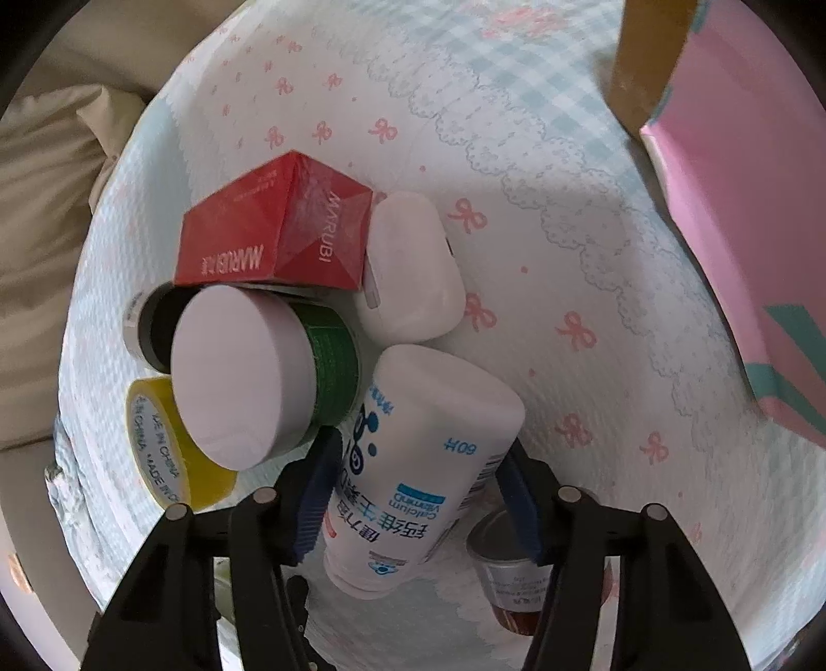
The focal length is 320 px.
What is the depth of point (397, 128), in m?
0.126
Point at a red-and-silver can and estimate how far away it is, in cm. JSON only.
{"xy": [511, 568], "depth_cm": 8.5}
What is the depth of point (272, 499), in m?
0.073
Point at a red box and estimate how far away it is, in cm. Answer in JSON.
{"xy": [279, 233], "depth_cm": 8.5}
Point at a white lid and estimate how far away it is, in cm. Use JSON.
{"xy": [258, 382], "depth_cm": 9.4}
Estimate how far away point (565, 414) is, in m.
0.114
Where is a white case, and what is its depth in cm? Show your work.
Pixel: (408, 269)
Opposite edges: (363, 281), (451, 253)
Span in pixels = √((451 - 363)² + (281 - 253)²) = 92 px
Actual span ≈ 3.7 cm
Depth = focal length · actual span / span in pixels = 320 · 3.7 / 92 = 12.9 cm
